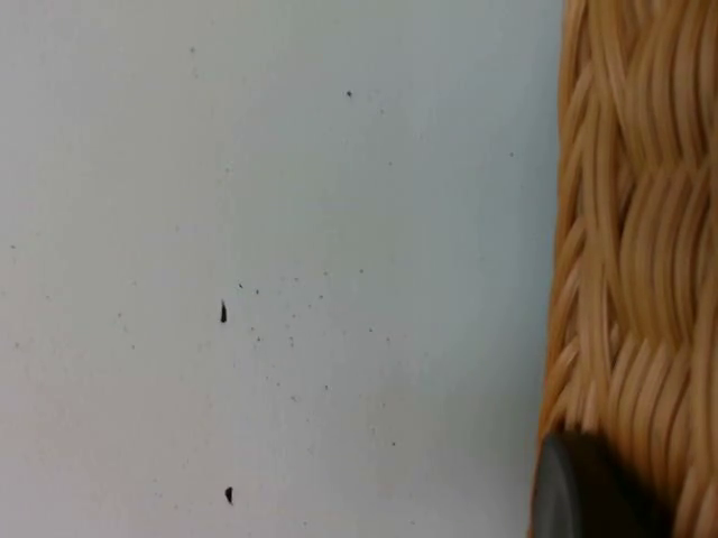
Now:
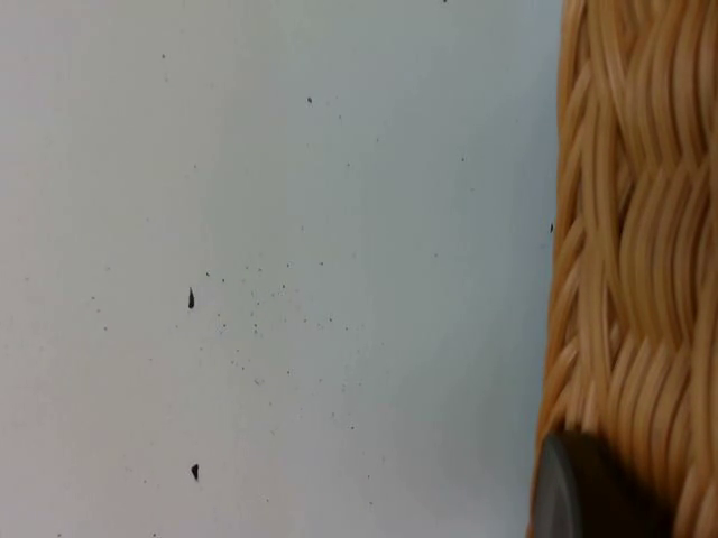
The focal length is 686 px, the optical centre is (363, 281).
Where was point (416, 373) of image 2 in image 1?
[475, 380]
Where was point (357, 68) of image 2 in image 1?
[410, 45]
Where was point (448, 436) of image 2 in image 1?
[509, 448]
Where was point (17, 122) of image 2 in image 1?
[39, 112]
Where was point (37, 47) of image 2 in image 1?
[60, 27]
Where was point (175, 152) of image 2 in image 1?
[213, 143]
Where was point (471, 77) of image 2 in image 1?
[532, 53]
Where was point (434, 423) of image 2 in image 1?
[495, 434]
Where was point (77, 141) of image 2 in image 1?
[107, 132]
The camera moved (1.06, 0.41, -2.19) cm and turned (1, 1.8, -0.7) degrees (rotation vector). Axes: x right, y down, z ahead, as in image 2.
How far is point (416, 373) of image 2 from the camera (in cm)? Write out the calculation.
Match in image 1: (475, 380)
Lens distortion: small
Without the rotation = (475, 380) rotated by (-1, -1.8, 0.7) degrees = (452, 393)
Shift in x = 452 − 416 = 36 px
Pixels from centre = 452 − 363 = 89 px
Depth = (focal length × move right − pixels from centre × move ahead) ÷ shift = (686 × 1.06 − 89 × (-2.19)) ÷ 36 = (727.16 − (-194.91)) ÷ 36 = 922.07 ÷ 36 = 25.6 cm
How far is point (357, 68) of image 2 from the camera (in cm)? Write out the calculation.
Match in image 1: (410, 45)
Lens distortion: small
Without the rotation = (410, 45) rotated by (-1, -1.8, 0.7) degrees = (391, 59)
Shift in x = 391 − 357 = 34 px
Pixels from centre = 391 − 363 = 28 px
Depth = (focal length × move right − pixels from centre × move ahead) ÷ shift = (686 × 1.06 − 28 × (-2.19)) ÷ 34 = (727.16 − (-61.32)) ÷ 34 = 788.48 ÷ 34 = 23.2 cm
